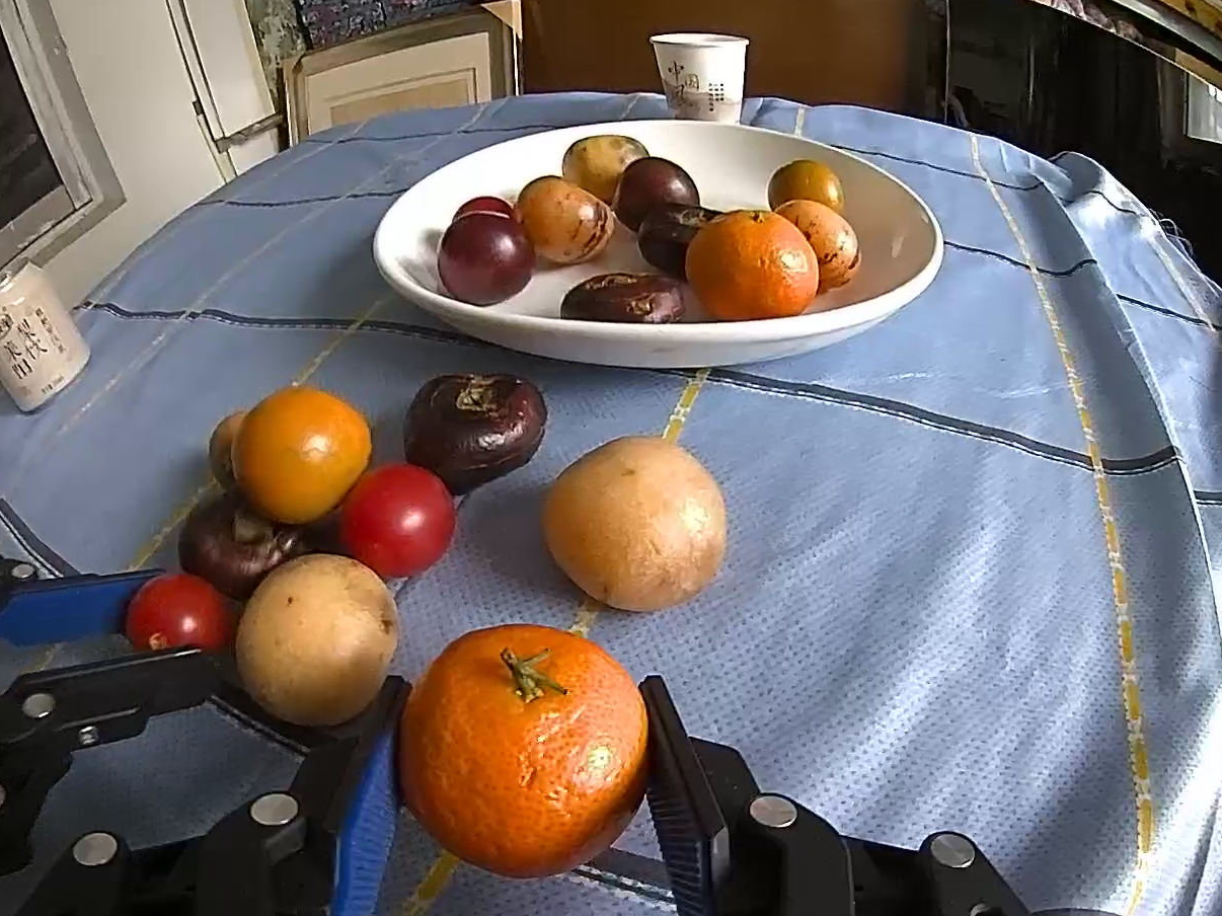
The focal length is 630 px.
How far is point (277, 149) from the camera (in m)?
1.36
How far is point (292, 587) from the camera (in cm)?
14.3
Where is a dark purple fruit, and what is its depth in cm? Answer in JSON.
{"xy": [485, 252], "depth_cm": 22.7}
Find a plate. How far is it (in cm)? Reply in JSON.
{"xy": [734, 161], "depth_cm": 30.8}
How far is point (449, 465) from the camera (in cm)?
18.0
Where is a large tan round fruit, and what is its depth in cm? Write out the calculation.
Location: (637, 514)
Opposite edges: (576, 462), (702, 588)
Apparent size = sqrt((702 - 576)**2 + (588 - 462)**2) = 178 px
True size ~ 4.4 cm
Distance = focal length * true size / apparent size = 630 * 4.4 / 178 = 15.6 cm
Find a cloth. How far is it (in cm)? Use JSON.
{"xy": [1020, 592], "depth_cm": 13.6}
